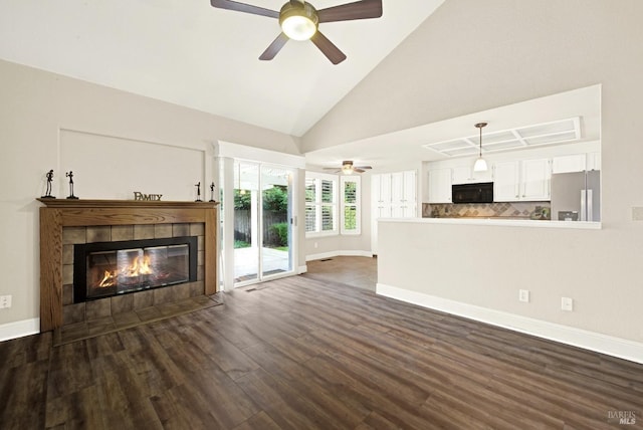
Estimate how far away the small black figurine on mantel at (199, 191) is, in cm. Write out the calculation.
Edge pixels: (198, 181), (198, 202)
True size ≈ 32.5 cm
Size in pixels = 202 − 181 = 21 px
Focal length ≈ 270 px
Depth = focal length × true size / size in pixels = 270 × 32.5 / 21 = 417.9 cm
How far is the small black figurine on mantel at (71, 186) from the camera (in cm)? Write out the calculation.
Edge pixels: (71, 170), (72, 199)
True size ≈ 34.7 cm
Size in pixels = √((72 − 71)² + (199 − 170)²) = 29 px
Depth = focal length × true size / size in pixels = 270 × 34.7 / 29 = 323.1 cm
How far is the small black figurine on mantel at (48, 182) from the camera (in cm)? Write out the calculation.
Edge pixels: (48, 170), (49, 198)
True size ≈ 32.3 cm
Size in pixels = √((49 − 48)² + (198 − 170)²) = 28 px
Depth = focal length × true size / size in pixels = 270 × 32.3 / 28 = 311.5 cm
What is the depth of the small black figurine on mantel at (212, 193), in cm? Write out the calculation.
Edge pixels: (212, 181), (211, 202)
True size ≈ 34.3 cm
Size in pixels = √((212 − 211)² + (202 − 181)²) = 21 px
Depth = focal length × true size / size in pixels = 270 × 34.3 / 21 = 441.0 cm
